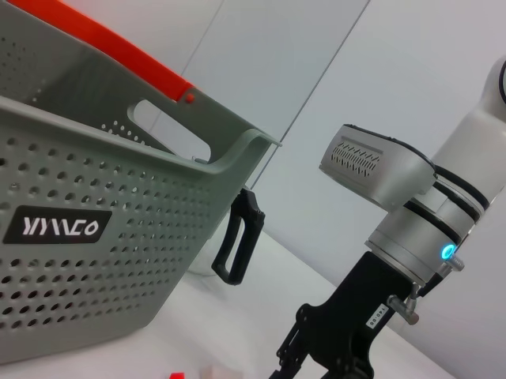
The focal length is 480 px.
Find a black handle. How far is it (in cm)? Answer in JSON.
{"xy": [245, 207], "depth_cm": 54.5}
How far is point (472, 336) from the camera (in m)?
0.835
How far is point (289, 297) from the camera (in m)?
0.698
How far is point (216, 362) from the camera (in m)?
0.422
